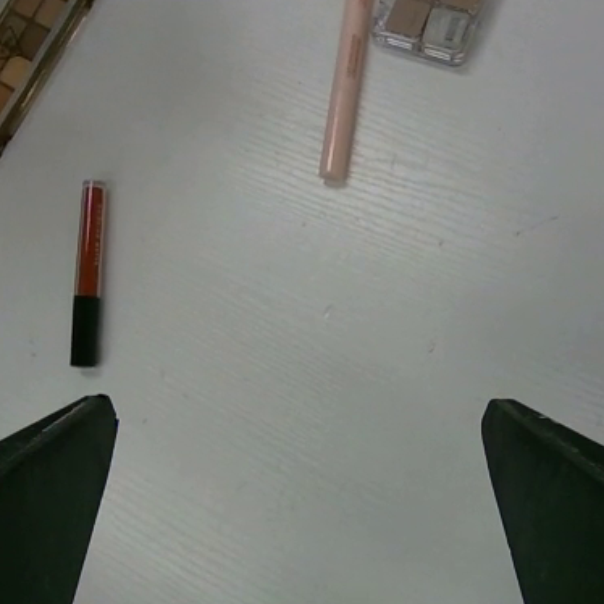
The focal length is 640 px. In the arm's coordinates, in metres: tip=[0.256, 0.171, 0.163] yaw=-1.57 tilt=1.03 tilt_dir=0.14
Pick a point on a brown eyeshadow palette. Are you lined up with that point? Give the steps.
Brown eyeshadow palette: at (18, 50)
Where the gripper would land if lowered vertically: (378, 418)
Gap right in the picture: about -0.212 m
Gap up in the picture: about 0.220 m
Picture right, in the arm's axes = (cos(yaw), sin(yaw)) = (cos(-1.57), sin(-1.57)) = (0.001, -1.000)
Picture up, in the arm's axes = (-sin(yaw), cos(yaw)) = (1.000, 0.001)
Move = gap right * picture right + gap up * picture up = -0.212 * (0.001, -1.000) + 0.220 * (1.000, 0.001) = (0.220, 0.212) m
Target = tip + move = (0.256, 0.171) + (0.220, 0.212) = (0.476, 0.383) m
Length of the move = sqrt(0.220^2 + 0.212^2) = 0.306 m
Lined up (within 0.02 m)? 0.306 >= 0.02, so no
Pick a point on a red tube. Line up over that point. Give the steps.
Red tube: at (86, 268)
Where the gripper would land if lowered vertically: (378, 418)
Gap right in the picture: about -0.155 m
Gap up in the picture: about 0.080 m
Picture right, in the arm's axes = (cos(yaw), sin(yaw)) = (cos(-1.57), sin(-1.57)) = (0.001, -1.000)
Picture up, in the arm's axes = (-sin(yaw), cos(yaw)) = (1.000, 0.001)
Move = gap right * picture right + gap up * picture up = -0.155 * (0.001, -1.000) + 0.080 * (1.000, 0.001) = (0.080, 0.155) m
Target = tip + move = (0.256, 0.171) + (0.080, 0.155) = (0.336, 0.326) m
Length of the move = sqrt(0.080^2 + 0.155^2) = 0.174 m
Lined up to begin with (within 0.02 m)? 0.174 >= 0.02, so no
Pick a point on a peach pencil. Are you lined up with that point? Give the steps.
Peach pencil: at (344, 67)
Where the gripper would land if lowered vertically: (378, 418)
Gap right in the picture: about -0.012 m
Gap up in the picture: about 0.178 m
Picture right, in the arm's axes = (cos(yaw), sin(yaw)) = (cos(-1.57), sin(-1.57)) = (0.001, -1.000)
Picture up, in the arm's axes = (-sin(yaw), cos(yaw)) = (1.000, 0.001)
Move = gap right * picture right + gap up * picture up = -0.012 * (0.001, -1.000) + 0.178 * (1.000, 0.001) = (0.178, 0.012) m
Target = tip + move = (0.256, 0.171) + (0.178, 0.012) = (0.434, 0.183) m
Length of the move = sqrt(0.178^2 + 0.012^2) = 0.178 m
Lined up (within 0.02 m)? 0.178 >= 0.02, so no
